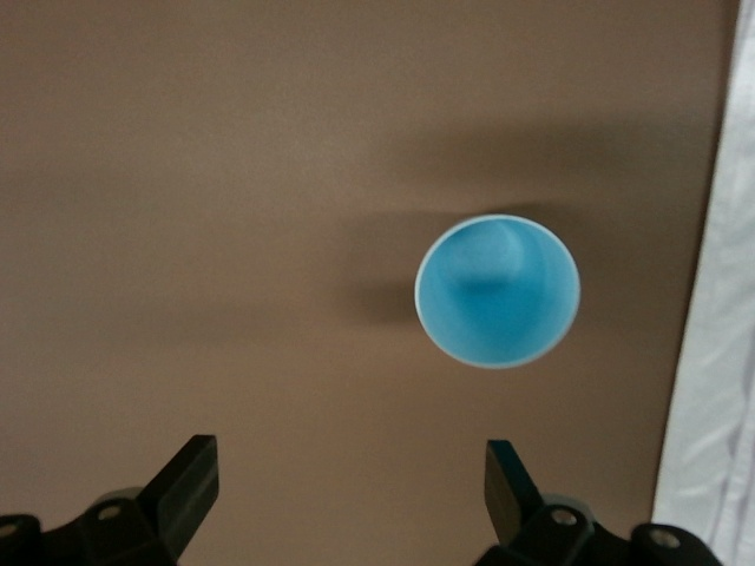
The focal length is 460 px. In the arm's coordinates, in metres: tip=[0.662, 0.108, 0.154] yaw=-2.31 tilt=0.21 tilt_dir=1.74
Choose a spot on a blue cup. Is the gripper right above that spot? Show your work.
Blue cup: at (497, 288)
Where the gripper would land: (395, 320)
Gap right in the picture ≈ 0.068 m
Gap up in the picture ≈ 0.025 m
Picture right, in the arm's axes = (cos(yaw), sin(yaw)) = (cos(-2.31), sin(-2.31)) = (-0.674, -0.739)
Picture up, in the arm's axes = (-sin(yaw), cos(yaw)) = (0.739, -0.674)
Move = gap right × picture right + gap up × picture up = 0.068 × (-0.674, -0.739) + 0.025 × (0.739, -0.674) = (-0.027, -0.067) m
Goal = tip + move = (0.662, 0.108) + (-0.027, -0.067) = (0.635, 0.041) m
Distance to move = √((-0.027)² + (-0.067)²) = 0.072 m
Lined up (within 0.02 m)? 0.072 ≥ 0.02, so no
